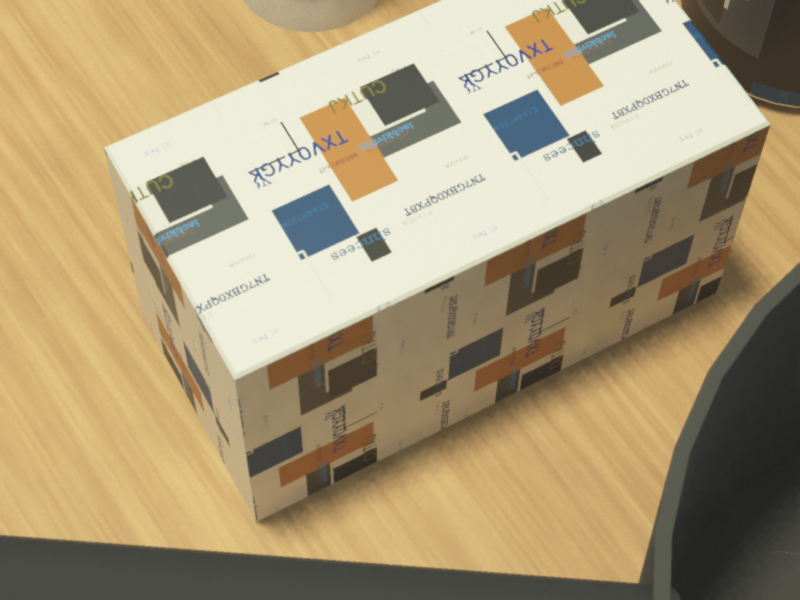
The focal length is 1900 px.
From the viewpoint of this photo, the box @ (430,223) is 16 in away.
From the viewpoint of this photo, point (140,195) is 16 in away.
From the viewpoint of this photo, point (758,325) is 14 in away.
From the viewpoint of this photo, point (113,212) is 20 in away.
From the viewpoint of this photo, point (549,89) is 17 in away.
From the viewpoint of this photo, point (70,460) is 19 in away.
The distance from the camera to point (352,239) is 16 in.
